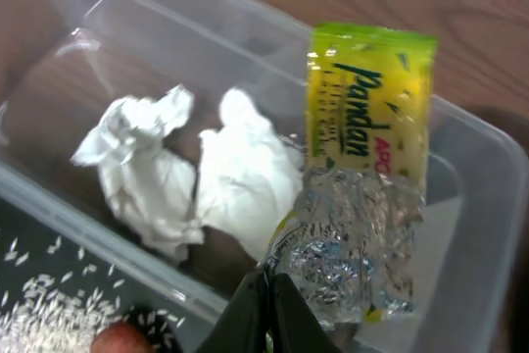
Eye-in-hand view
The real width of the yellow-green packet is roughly 5.4 centimeters.
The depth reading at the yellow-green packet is 13.9 centimeters.
